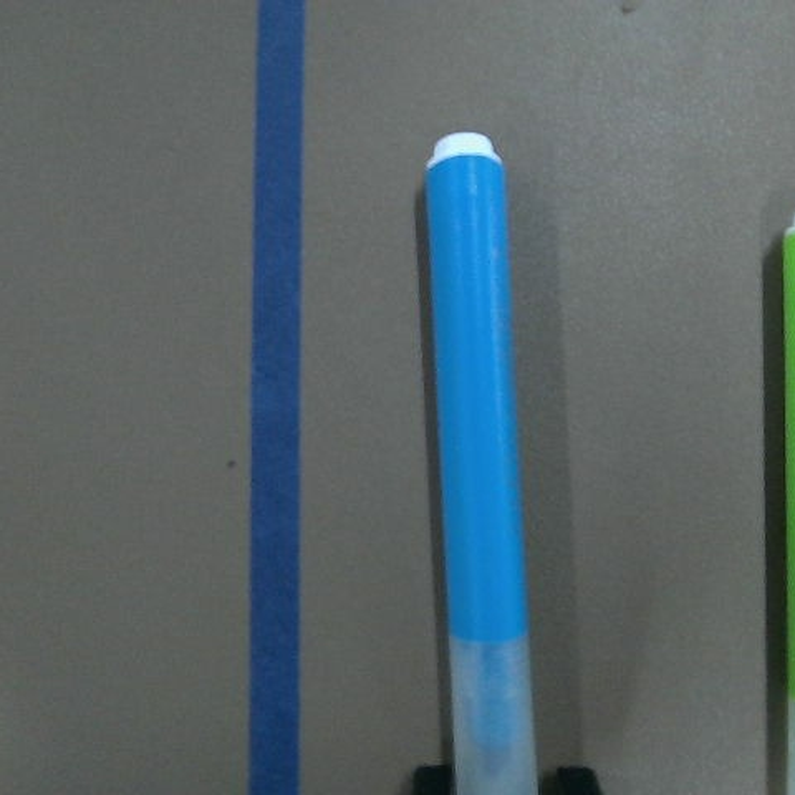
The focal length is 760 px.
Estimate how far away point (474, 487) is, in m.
0.14
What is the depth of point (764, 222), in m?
0.16
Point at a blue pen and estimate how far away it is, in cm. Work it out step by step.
Position in the image: (474, 479)
Edge pixels: (439, 466), (517, 462)
Span in pixels = √((517 - 439)² + (466 - 462)²) = 78 px
Actual span ≈ 1.5 cm
Distance = focal length · actual span / span in pixels = 760 · 1.5 / 78 = 14.6 cm
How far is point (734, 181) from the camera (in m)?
0.16
